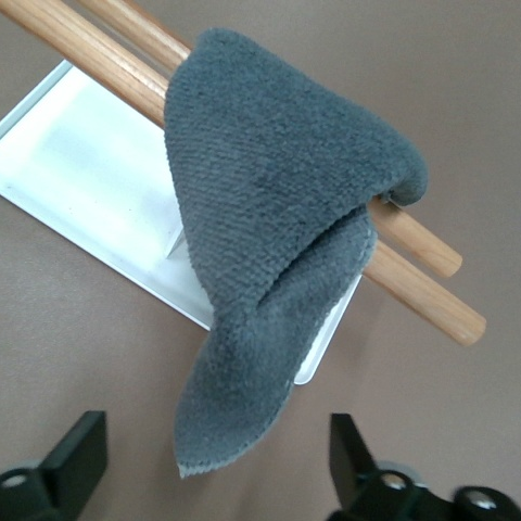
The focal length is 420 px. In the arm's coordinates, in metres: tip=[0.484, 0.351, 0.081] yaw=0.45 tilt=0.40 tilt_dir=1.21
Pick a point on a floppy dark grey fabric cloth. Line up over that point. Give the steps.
Floppy dark grey fabric cloth: pixel (279, 163)
Where the gripper would land: (219, 424)
Gap right in the image ≈ 0.001 m
Gap up in the image ≈ 0.078 m
Image right, in the arm's axes = (cos(yaw), sin(yaw)) = (cos(0.45), sin(0.45)) = (0.900, 0.435)
Image up, in the arm's axes = (-sin(yaw), cos(yaw)) = (-0.435, 0.900)
Move = gap right · image right + gap up · image up = 0.001 · (0.900, 0.435) + 0.078 · (-0.435, 0.900) = (-0.033, 0.071) m
Target = tip + move = (0.484, 0.351) + (-0.033, 0.071) = (0.451, 0.422) m
Length of the move = √((-0.033)² + 0.071²) = 0.078 m
Lined up before the move (within 0.02 m)? 0.078 ≥ 0.02, so no
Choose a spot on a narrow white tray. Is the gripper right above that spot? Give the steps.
Narrow white tray: pixel (74, 156)
Where the gripper would land: (219, 424)
Gap right in the image ≈ -0.068 m
Gap up in the image ≈ 0.145 m
Image right, in the arm's axes = (cos(yaw), sin(yaw)) = (cos(0.45), sin(0.45)) = (0.900, 0.435)
Image up, in the arm's axes = (-sin(yaw), cos(yaw)) = (-0.435, 0.900)
Move = gap right · image right + gap up · image up = -0.068 · (0.900, 0.435) + 0.145 · (-0.435, 0.900) = (-0.124, 0.101) m
Target = tip + move = (0.484, 0.351) + (-0.124, 0.101) = (0.360, 0.452) m
Length of the move = √((-0.124)² + 0.101²) = 0.160 m
Lined up (within 0.02 m)? 0.160 ≥ 0.02, so no
